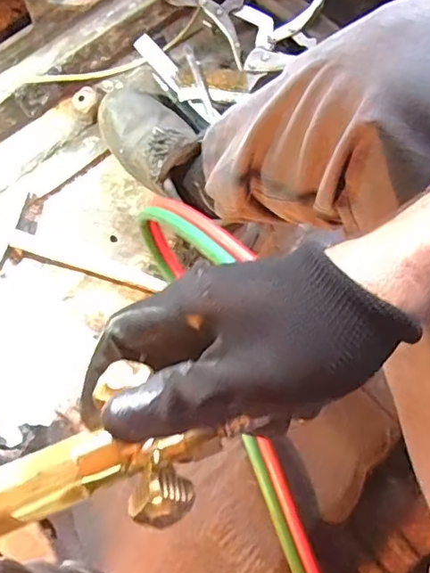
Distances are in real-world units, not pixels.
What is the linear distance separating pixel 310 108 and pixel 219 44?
1.735 feet

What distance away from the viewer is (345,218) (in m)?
0.42

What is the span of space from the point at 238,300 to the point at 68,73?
27.69 inches

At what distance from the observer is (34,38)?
2.534ft

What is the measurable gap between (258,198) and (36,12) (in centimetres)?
46.1

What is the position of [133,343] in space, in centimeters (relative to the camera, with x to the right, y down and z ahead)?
(-3.9, 2.6, 26.9)

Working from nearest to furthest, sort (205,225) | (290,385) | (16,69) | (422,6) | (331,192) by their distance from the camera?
1. (290,385)
2. (422,6)
3. (331,192)
4. (205,225)
5. (16,69)

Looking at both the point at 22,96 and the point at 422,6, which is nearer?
the point at 422,6

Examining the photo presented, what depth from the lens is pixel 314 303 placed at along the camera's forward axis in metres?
0.24

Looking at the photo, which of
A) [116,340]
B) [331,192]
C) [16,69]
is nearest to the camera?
[116,340]

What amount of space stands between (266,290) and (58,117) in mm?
708

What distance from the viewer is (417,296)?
244mm

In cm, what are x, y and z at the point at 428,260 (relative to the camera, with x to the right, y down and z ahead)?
(9.5, -1.2, 24.5)

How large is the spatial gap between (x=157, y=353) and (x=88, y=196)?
62.6cm

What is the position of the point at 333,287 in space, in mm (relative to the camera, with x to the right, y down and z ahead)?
(50, 0, 236)

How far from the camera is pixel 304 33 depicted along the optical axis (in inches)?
31.20

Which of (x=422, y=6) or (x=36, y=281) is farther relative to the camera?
(x=36, y=281)

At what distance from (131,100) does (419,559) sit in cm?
74.0

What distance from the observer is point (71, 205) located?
2.757 feet

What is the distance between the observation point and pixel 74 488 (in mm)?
262

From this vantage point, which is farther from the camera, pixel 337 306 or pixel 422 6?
pixel 422 6

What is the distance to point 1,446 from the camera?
71.4 centimetres

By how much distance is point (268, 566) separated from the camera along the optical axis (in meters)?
0.59
